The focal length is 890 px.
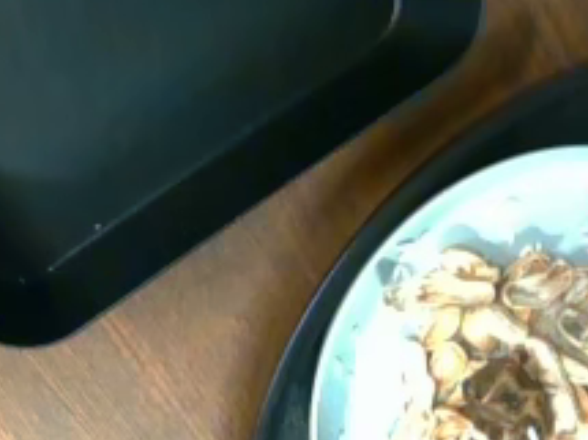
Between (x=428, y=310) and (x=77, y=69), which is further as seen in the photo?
(x=428, y=310)

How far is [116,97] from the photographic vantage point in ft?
0.95

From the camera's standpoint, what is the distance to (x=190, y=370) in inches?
12.63

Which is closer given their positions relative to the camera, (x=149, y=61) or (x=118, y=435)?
(x=149, y=61)

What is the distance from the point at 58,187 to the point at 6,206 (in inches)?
0.72

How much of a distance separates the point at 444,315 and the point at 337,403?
5.0 cm

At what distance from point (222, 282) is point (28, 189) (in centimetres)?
7.6

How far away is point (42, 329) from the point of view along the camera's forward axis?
273 millimetres

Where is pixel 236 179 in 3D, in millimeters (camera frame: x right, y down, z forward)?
(-20, -14, 295)

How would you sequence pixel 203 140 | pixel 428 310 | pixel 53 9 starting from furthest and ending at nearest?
pixel 428 310
pixel 203 140
pixel 53 9

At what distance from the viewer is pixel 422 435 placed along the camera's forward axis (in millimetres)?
340

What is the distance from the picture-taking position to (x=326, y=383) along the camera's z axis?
1.053ft

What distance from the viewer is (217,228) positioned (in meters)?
0.28

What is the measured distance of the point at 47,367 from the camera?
0.30m

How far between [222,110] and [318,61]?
1.47 inches

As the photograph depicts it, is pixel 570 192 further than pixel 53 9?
Yes

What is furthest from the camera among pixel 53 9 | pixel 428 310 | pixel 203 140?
pixel 428 310

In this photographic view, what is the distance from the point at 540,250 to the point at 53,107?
185mm

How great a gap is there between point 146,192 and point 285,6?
0.08 metres

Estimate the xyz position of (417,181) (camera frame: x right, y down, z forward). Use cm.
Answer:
(4.0, -1.3, 30.8)

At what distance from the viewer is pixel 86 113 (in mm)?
288

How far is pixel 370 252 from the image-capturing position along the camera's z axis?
31.1 centimetres

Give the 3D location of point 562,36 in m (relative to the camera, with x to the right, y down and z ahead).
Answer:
(0.096, -0.067, 0.335)
